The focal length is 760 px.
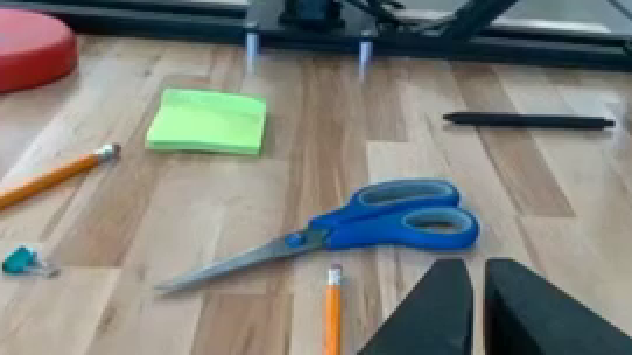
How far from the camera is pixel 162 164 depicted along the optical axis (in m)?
0.511

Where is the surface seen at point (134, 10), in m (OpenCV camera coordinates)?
(-0.175, -0.164, 0.768)

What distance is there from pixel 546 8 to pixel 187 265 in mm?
3995

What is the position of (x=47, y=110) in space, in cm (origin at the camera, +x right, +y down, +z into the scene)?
(-19.2, -4.9, 57.9)

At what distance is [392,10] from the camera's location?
80.2cm

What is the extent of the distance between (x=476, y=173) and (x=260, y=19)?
1.019 ft

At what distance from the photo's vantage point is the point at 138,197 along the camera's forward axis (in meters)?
0.471

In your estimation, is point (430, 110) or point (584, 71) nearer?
point (430, 110)

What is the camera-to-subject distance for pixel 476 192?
0.496 m

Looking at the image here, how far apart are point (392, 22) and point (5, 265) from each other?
1.537 ft

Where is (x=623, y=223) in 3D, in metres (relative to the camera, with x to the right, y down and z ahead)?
(0.198, 0.029, 0.464)

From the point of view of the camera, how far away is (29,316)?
1.206ft

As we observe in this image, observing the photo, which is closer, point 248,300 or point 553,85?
point 248,300

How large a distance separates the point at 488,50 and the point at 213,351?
49.5 centimetres

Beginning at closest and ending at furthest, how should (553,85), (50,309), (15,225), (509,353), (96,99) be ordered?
(509,353) → (50,309) → (15,225) → (96,99) → (553,85)

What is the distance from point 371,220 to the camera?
0.438 metres

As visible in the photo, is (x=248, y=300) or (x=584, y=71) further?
(x=584, y=71)

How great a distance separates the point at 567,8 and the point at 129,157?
13.080 feet

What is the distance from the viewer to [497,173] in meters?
0.519

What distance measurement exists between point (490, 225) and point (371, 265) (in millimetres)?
90

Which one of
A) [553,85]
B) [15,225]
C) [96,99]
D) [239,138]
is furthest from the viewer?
[553,85]

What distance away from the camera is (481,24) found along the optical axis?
74.9 cm

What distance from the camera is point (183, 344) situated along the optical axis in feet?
1.158
